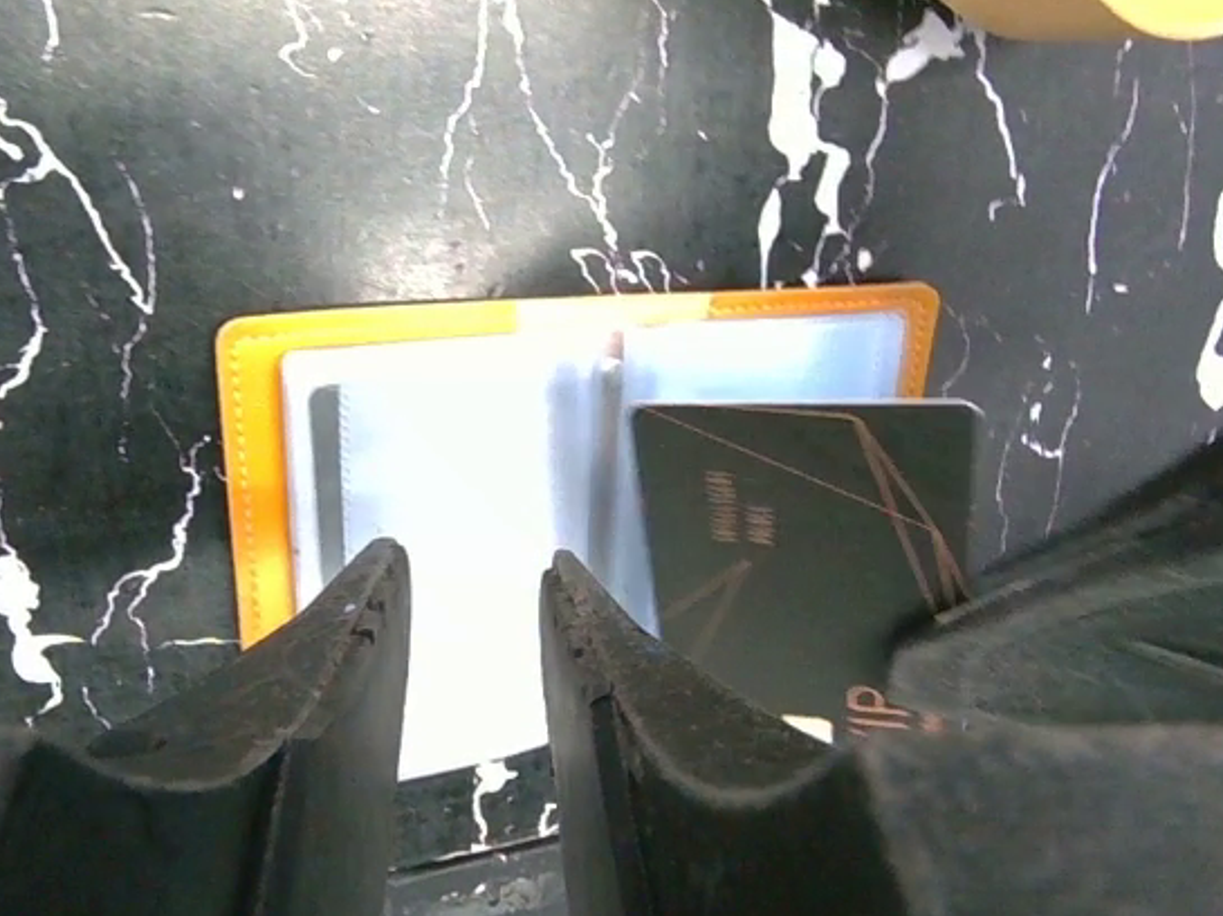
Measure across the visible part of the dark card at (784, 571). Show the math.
Physical size ≈ 5.1 cm
Endpoints: (656, 574), (964, 568)
Size in the image = sqrt((964 - 656)^2 + (574 - 568)^2) = 308 px
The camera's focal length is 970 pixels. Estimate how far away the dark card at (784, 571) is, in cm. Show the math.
Distance from the camera = focal length * physical size / size in the image = 970 * 5.1 / 308 = 16.1 cm
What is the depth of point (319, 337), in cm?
18.4
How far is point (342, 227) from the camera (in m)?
0.180
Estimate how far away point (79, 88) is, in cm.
15.9
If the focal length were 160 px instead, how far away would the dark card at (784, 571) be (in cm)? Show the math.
Distance from the camera = focal length * physical size / size in the image = 160 * 5.1 / 308 = 2.6 cm
